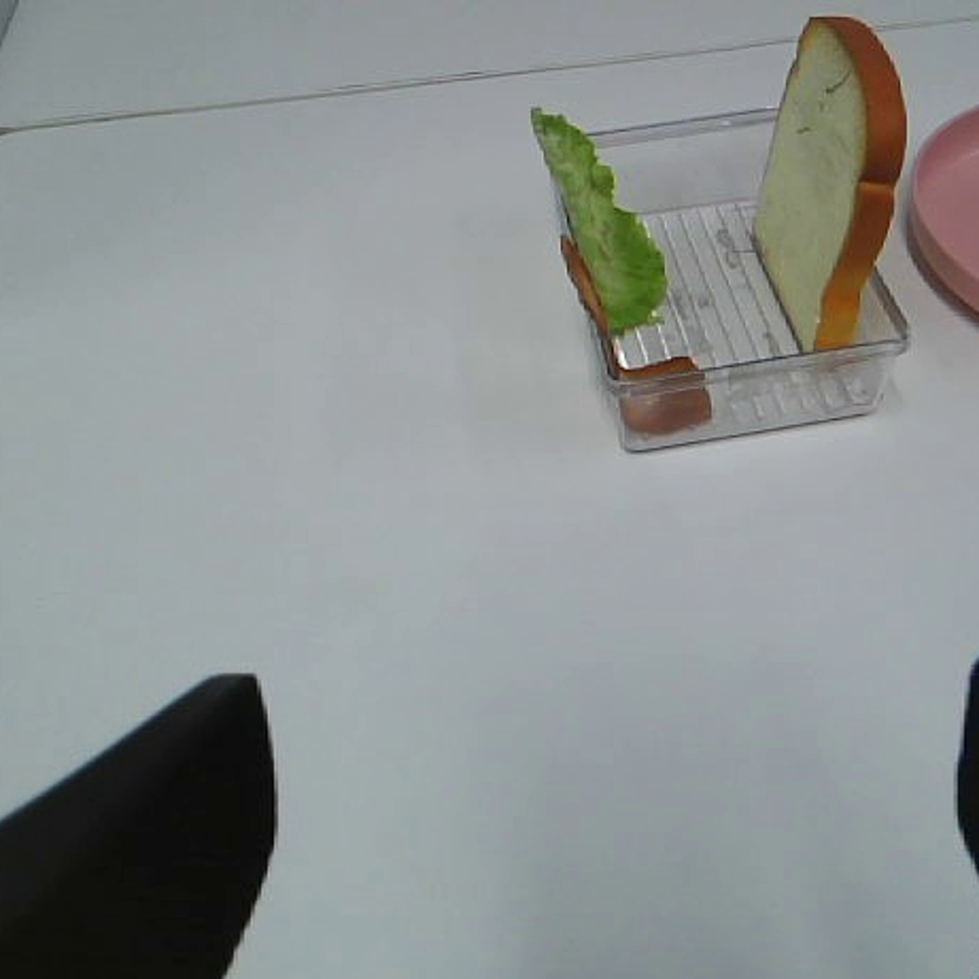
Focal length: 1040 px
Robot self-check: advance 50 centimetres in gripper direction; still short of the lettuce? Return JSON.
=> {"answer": false}
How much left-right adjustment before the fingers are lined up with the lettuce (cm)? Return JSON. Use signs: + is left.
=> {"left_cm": -1.2}
